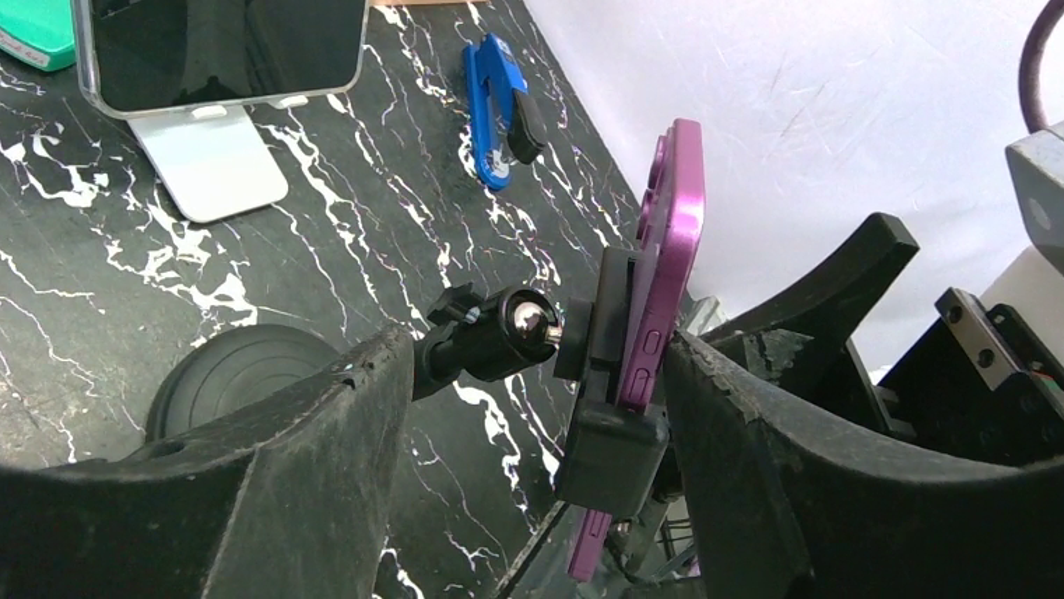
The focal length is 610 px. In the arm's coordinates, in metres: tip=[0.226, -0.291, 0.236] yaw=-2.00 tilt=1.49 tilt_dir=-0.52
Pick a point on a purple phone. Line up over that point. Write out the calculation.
Purple phone: pixel (645, 347)
Spot straight below the gripper: (185, 486)
Offset right in the picture ≈ 0.007 m
Offset up in the picture ≈ -0.008 m, ignoring height (the point only appears above the landing spot because of the viewpoint)
Picture right, in the arm's axes = (cos(yaw), sin(yaw)) = (cos(-2.00), sin(-2.00)) = (-0.416, -0.909)
Picture up, in the arm's axes = (-sin(yaw), cos(yaw)) = (0.909, -0.416)
Move = offset right × picture right + offset up × picture up = 0.007 × (-0.416, -0.909) + (-0.008) × (0.909, -0.416) = (-0.010, -0.003) m
Goal = tip + move = (0.226, -0.291) + (-0.010, -0.003) = (0.216, -0.294) m
Distance to move = √((-0.010)² + (-0.003)²) = 0.010 m
Lined up already (within 0.02 m)? 0.010 < 0.02, so yes
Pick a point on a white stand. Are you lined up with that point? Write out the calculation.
White stand: pixel (204, 147)
Spot straight below the gripper: (185, 486)
Offset right in the picture ≈ -0.049 m, ignoring height (the point only appears right of the landing spot because of the viewpoint)
Offset up in the picture ≈ 0.176 m
Picture right, in the arm's axes = (cos(yaw), sin(yaw)) = (cos(-2.00), sin(-2.00)) = (-0.416, -0.909)
Picture up, in the arm's axes = (-sin(yaw), cos(yaw)) = (0.909, -0.416)
Move = offset right × picture right + offset up × picture up = -0.049 × (-0.416, -0.909) + 0.176 × (0.909, -0.416) = (0.180, -0.029) m
Goal = tip + move = (0.226, -0.291) + (0.180, -0.029) = (0.406, -0.320) m
Distance to move = √(0.180² + (-0.029)²) = 0.182 m
Lined up (within 0.02 m)? 0.182 ≥ 0.02, so no
